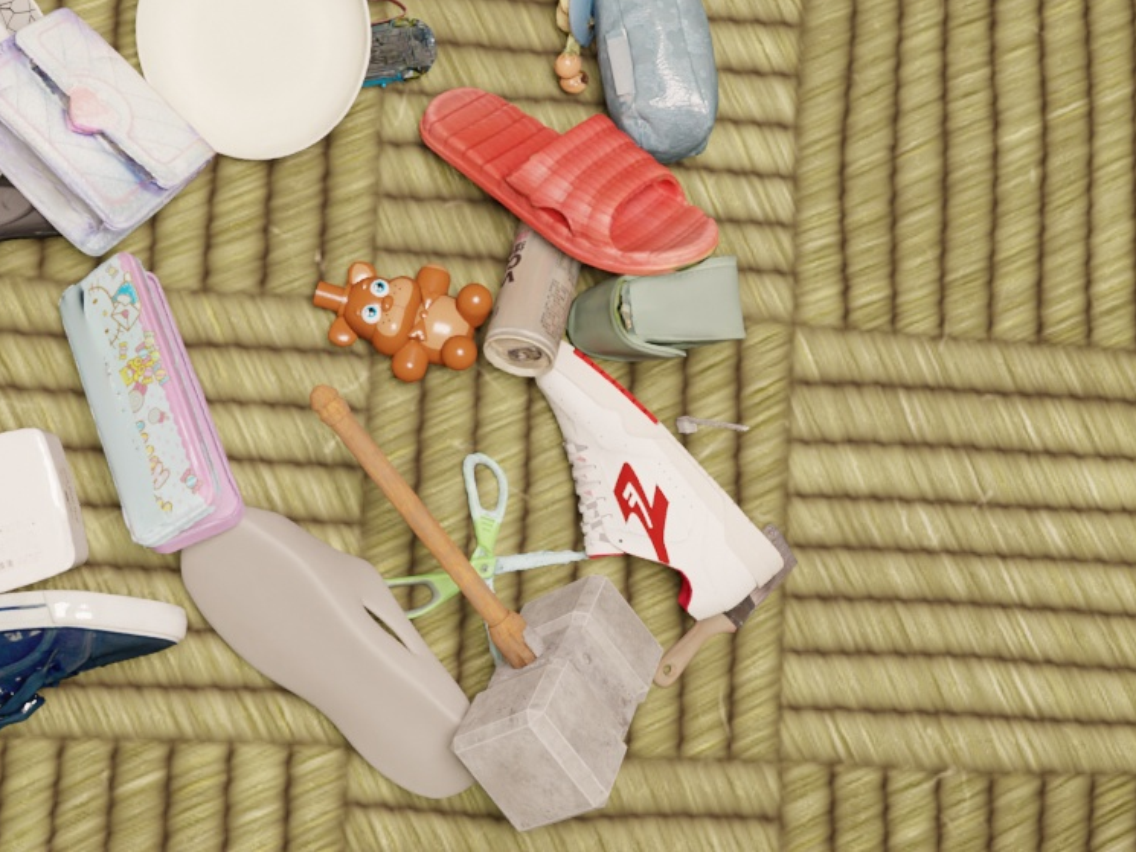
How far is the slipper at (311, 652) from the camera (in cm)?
100.5
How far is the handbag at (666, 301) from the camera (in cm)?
103.2
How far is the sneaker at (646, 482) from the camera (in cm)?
103.9
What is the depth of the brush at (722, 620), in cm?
106.7
